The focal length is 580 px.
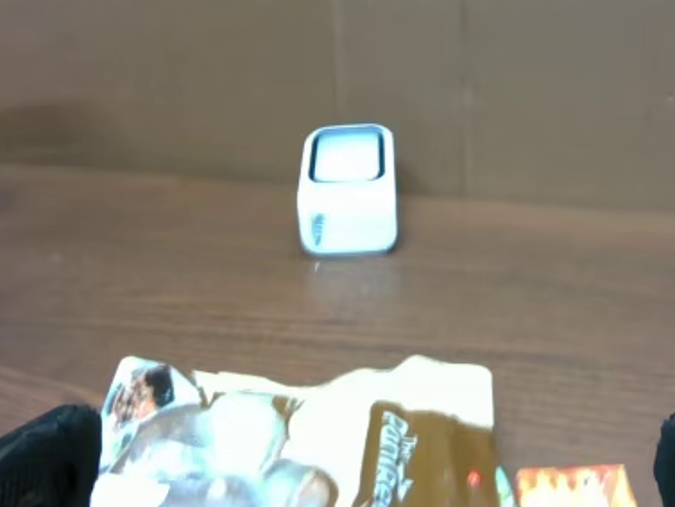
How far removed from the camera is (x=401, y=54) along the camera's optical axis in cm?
59.6

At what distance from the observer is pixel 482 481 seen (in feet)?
0.851

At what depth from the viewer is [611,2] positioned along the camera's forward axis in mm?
489

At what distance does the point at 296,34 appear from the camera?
637mm

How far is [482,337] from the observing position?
41.2 centimetres

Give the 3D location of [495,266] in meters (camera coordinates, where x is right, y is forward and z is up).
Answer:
(0.138, 0.499, -0.011)

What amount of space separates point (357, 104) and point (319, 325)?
298 millimetres

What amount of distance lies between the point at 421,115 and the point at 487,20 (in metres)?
0.120

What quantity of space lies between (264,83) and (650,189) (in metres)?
0.441

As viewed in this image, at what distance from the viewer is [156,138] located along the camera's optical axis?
2.631 ft

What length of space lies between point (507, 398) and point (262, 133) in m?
0.479

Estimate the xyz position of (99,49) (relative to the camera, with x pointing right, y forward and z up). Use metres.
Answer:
(-0.311, 0.773, 0.269)

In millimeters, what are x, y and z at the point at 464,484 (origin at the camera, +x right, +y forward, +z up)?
(57, 257, -102)

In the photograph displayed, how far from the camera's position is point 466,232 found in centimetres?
56.0

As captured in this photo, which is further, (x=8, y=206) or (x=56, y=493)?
(x=8, y=206)

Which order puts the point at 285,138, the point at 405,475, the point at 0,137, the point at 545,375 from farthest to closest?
the point at 0,137, the point at 285,138, the point at 545,375, the point at 405,475

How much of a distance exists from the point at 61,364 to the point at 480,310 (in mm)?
311

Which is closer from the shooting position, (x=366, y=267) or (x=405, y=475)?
(x=405, y=475)

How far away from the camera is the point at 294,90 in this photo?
2.203ft

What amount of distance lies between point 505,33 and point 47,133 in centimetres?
69.3

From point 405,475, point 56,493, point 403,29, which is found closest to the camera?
point 56,493

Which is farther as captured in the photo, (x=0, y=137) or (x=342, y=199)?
(x=0, y=137)

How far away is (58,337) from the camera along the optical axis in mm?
472
